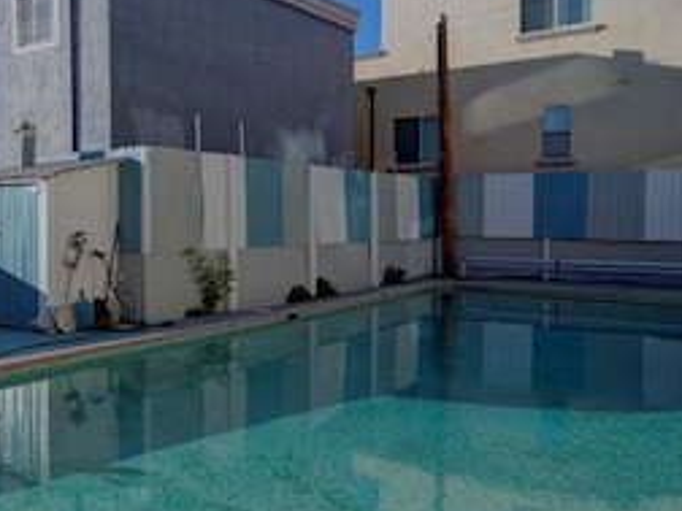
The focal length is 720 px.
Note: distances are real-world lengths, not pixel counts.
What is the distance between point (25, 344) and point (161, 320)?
2.38 metres

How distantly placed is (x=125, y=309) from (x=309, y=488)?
6.13m

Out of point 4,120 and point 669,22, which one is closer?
point 4,120

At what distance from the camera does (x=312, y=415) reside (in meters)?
6.83

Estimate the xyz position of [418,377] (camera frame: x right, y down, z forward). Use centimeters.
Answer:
(81, 138, 852)

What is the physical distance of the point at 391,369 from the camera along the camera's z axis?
8.90 meters

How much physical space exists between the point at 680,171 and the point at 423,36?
7.15m

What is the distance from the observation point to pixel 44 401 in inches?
266

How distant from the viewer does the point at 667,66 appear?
17.2m

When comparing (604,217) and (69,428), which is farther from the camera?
(604,217)

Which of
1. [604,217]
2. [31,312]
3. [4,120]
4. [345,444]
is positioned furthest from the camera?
[604,217]

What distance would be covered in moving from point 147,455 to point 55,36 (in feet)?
28.9

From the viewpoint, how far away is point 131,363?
8470 millimetres

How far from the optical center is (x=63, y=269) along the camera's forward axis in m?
9.54

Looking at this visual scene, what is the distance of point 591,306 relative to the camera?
1460 cm

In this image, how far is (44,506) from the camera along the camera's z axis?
14.5 ft

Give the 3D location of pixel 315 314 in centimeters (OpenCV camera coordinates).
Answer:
(-53, 100, 1240)

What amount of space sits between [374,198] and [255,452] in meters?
10.3

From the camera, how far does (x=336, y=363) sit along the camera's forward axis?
30.0 ft

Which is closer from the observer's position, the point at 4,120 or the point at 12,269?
the point at 12,269

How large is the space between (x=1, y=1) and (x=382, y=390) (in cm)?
1001

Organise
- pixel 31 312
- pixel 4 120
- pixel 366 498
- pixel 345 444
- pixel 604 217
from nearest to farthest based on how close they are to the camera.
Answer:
pixel 366 498
pixel 345 444
pixel 31 312
pixel 4 120
pixel 604 217

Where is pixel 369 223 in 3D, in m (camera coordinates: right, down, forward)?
(0.48, -0.71, 15.35)
